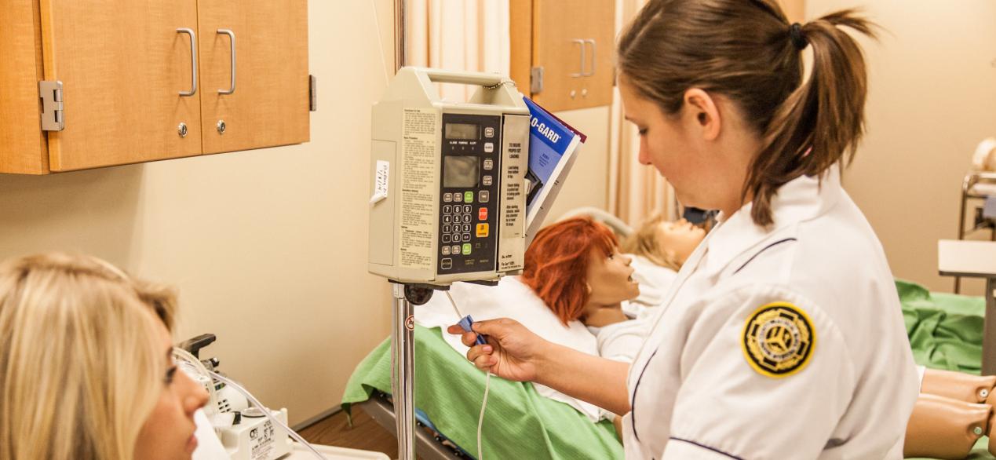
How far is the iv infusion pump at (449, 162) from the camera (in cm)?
122.8
